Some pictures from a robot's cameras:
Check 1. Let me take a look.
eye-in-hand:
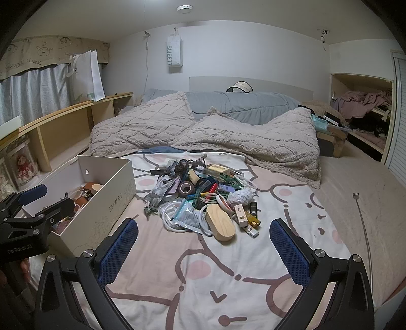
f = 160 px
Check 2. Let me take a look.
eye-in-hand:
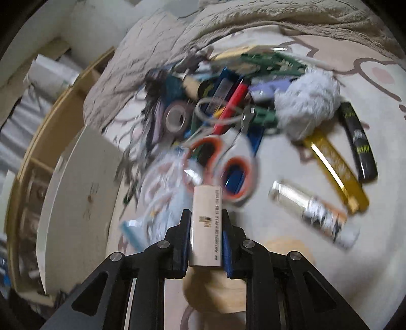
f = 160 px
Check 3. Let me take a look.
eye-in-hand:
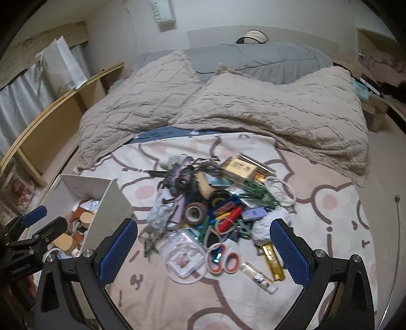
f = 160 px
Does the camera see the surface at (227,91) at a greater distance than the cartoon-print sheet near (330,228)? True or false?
True

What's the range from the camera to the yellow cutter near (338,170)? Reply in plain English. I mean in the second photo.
The range from the camera to the yellow cutter near (338,170) is 8.0 centimetres.

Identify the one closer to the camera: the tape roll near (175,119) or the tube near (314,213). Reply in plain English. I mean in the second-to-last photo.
Of the tape roll near (175,119) and the tube near (314,213), nearest the camera position is the tube.

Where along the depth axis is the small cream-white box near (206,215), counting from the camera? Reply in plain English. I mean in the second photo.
The small cream-white box near (206,215) appears at a camera distance of 9.7 centimetres.

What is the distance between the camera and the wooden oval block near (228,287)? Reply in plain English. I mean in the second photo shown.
The distance from the camera to the wooden oval block near (228,287) is 9.4 centimetres.

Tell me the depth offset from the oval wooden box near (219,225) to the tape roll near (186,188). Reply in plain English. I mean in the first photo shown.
Relative to the camera, the tape roll near (186,188) is deeper than the oval wooden box near (219,225) by 11.5 centimetres.

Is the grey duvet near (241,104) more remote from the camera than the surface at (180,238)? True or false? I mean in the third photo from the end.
True

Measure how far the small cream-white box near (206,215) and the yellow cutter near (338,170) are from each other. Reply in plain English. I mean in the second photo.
A string stretched from the small cream-white box near (206,215) to the yellow cutter near (338,170) would measure 9.7 centimetres.

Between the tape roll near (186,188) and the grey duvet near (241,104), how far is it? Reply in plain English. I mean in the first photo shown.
distance from the grey duvet near (241,104) to the tape roll near (186,188) is roughly 72.6 centimetres

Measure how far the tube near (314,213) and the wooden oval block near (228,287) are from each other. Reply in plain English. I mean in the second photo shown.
Between the tube near (314,213) and the wooden oval block near (228,287), the distance is 8.1 centimetres.

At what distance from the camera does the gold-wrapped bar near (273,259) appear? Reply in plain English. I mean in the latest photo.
The gold-wrapped bar near (273,259) has a depth from the camera of 22.1 centimetres.

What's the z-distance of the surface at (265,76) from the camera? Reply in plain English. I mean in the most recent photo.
The depth at the surface at (265,76) is 61.4 centimetres.

